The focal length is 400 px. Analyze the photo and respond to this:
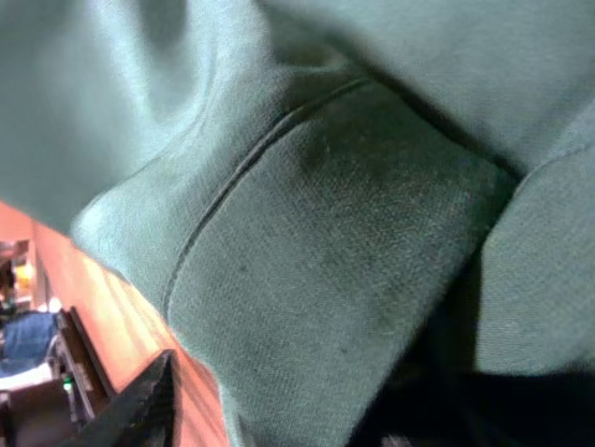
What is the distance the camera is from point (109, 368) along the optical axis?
0.387 metres

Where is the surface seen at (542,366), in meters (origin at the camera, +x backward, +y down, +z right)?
(-0.071, 0.024, 0.041)

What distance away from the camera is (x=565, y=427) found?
0.238ft

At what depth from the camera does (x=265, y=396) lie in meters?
0.075

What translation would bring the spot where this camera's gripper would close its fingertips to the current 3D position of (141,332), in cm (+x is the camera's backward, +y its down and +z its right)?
(-20.7, 4.9, -11.2)

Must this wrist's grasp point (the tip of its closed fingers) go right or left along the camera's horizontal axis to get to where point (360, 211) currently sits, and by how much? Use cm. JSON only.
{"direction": "right", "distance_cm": 2.0}

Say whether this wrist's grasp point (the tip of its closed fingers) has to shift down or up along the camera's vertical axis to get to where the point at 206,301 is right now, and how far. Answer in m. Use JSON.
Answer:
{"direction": "up", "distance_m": 0.019}

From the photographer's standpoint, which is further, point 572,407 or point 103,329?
point 103,329

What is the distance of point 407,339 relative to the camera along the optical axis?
0.228 feet

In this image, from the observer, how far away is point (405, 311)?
0.071m

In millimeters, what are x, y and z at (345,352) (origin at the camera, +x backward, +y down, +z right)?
(-71, 22, 8)

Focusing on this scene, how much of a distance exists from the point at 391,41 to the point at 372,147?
42 mm

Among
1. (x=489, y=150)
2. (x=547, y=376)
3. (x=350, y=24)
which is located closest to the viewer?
(x=547, y=376)

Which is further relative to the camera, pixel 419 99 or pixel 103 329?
pixel 103 329

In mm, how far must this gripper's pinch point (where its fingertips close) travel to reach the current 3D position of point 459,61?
85

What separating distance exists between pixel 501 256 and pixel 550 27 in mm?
48

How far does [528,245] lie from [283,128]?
0.050 m

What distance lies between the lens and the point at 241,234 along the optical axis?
0.259 ft

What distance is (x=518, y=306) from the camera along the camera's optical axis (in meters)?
0.074

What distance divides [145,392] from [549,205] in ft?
0.257

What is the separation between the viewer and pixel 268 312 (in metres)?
0.076

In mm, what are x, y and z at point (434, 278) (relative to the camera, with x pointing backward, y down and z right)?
(-73, 10, 24)

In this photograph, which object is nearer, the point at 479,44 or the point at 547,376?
the point at 547,376

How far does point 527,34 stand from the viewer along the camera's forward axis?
3.40 inches

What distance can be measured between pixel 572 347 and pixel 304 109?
0.063 metres

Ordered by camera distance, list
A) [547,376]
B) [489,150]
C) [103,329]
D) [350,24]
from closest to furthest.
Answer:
[547,376]
[489,150]
[350,24]
[103,329]
